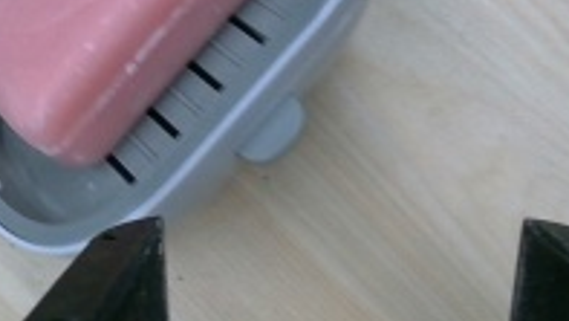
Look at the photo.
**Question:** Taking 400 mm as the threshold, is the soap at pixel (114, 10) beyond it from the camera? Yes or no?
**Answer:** no

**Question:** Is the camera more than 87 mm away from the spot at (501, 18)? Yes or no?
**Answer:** yes

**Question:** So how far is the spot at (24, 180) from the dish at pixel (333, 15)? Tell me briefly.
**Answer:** It's about 100 mm.

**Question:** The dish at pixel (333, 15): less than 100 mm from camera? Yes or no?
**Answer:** no

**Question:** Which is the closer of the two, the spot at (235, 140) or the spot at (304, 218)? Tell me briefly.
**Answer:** The spot at (235, 140) is nearer.

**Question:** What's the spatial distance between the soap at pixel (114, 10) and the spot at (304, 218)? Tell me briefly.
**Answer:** Close to 86 mm.

